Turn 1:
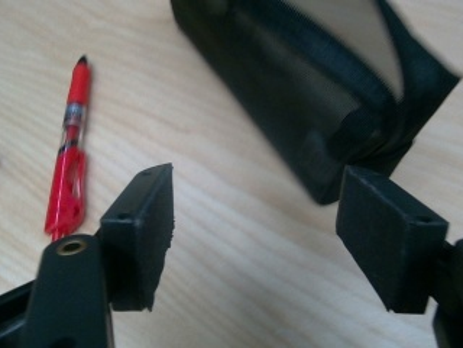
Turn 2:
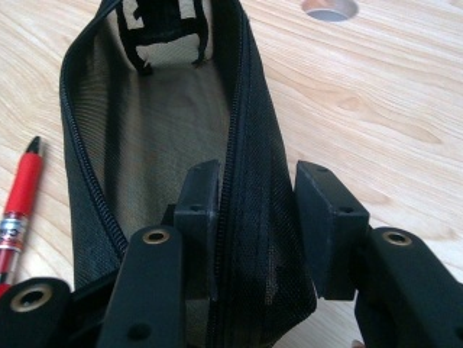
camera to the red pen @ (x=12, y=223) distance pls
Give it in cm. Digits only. 15.2
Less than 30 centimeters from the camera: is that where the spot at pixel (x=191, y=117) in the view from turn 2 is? yes
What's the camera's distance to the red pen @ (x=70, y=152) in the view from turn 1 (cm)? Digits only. 16.5
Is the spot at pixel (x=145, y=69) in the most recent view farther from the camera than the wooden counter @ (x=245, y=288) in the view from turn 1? yes
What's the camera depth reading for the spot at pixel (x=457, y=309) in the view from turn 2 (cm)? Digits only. 5.0
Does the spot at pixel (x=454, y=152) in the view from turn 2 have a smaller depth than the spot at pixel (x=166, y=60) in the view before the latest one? yes
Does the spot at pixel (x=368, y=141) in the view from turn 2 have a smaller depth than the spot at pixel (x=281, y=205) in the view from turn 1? no
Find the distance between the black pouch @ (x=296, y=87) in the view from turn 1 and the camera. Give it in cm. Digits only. 13.5
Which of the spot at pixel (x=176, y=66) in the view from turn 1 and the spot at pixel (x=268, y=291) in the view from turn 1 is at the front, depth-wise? spot at pixel (x=268, y=291) in the view from turn 1
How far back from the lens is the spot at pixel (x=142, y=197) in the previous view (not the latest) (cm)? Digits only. 7.6
